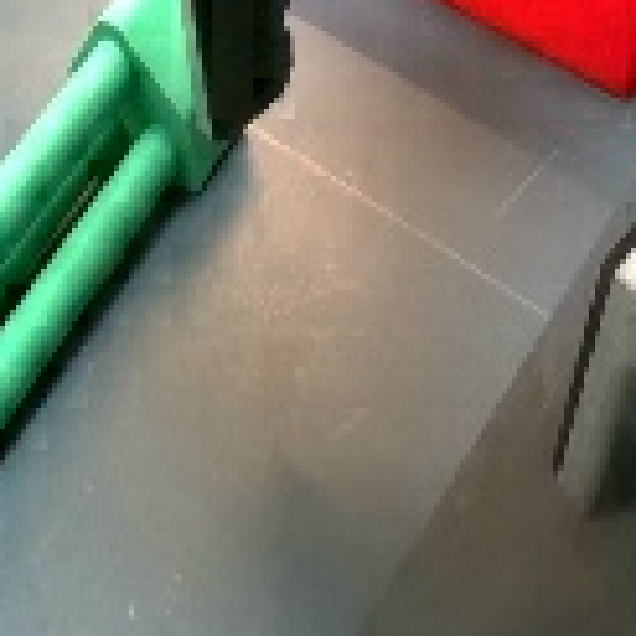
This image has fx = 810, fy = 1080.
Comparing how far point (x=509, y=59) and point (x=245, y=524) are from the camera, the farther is point (x=509, y=59).
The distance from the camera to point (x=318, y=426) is 19.0 centimetres.
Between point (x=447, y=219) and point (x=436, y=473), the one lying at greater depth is point (x=447, y=219).
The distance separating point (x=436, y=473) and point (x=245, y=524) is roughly 4.4 centimetres.
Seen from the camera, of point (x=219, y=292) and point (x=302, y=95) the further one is point (x=302, y=95).
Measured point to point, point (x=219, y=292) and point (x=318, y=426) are 4.2 centimetres apart.
